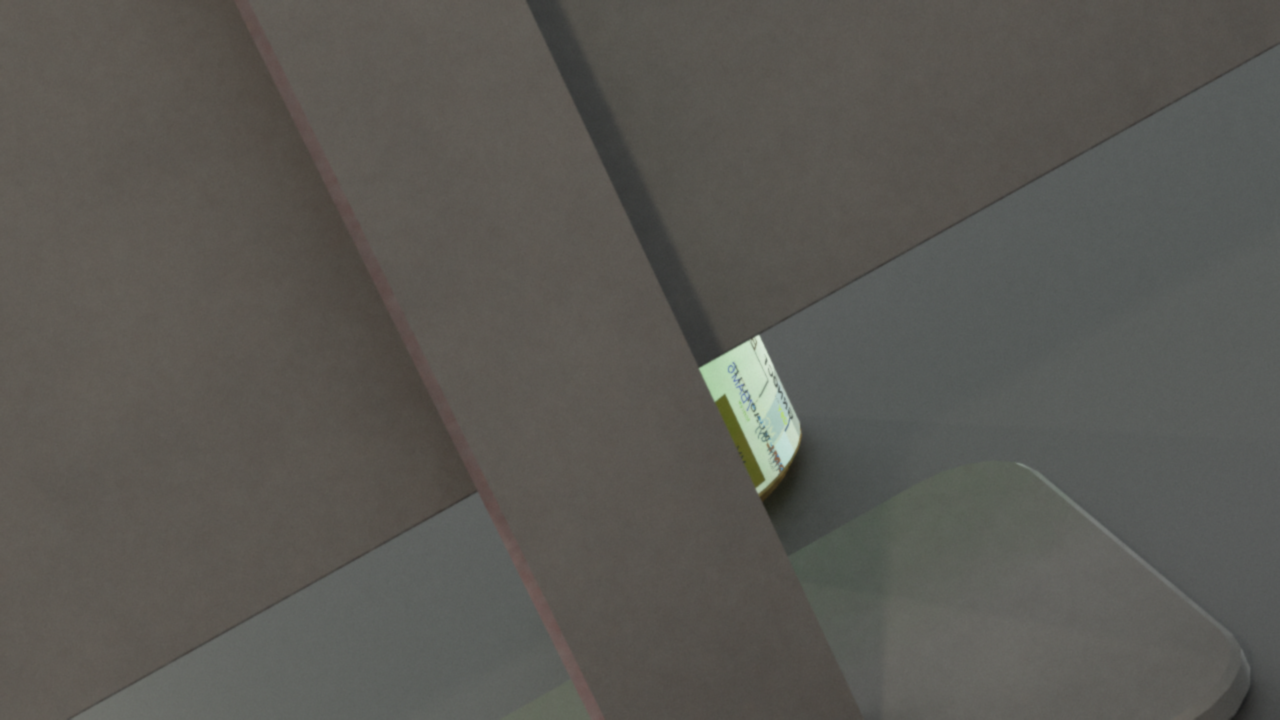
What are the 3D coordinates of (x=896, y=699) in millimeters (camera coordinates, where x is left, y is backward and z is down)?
(-61, -1298, 81)

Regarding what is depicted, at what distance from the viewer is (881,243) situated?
1.267m

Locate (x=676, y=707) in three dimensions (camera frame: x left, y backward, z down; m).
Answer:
(-0.008, -1.257, 0.081)

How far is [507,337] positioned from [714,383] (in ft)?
0.686

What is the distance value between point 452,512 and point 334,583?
0.127 ft

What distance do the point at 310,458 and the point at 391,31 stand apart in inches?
4.35

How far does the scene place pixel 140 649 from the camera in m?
1.239

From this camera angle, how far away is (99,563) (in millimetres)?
1229

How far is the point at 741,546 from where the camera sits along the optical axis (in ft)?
4.100

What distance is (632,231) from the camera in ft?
3.993

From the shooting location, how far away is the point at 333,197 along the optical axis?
121.6cm

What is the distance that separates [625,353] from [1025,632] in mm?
139

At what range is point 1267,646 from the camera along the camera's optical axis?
49.95 inches

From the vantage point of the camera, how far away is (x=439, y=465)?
49.15 inches

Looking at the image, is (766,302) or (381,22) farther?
(766,302)

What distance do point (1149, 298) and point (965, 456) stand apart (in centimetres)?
7.5

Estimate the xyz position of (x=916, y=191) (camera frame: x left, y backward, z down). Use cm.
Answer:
(-6.5, -126.6, -3.9)

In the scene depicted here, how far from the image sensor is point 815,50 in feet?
4.091

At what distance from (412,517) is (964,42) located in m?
0.169
